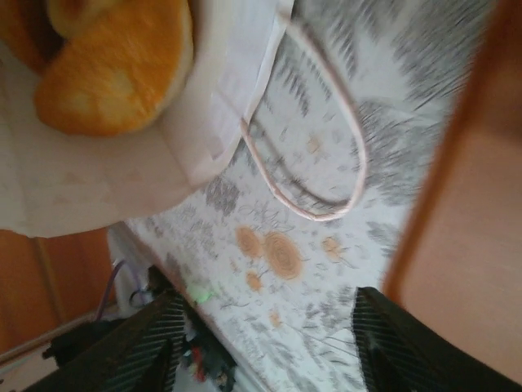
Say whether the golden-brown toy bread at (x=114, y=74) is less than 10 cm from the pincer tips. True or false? False.
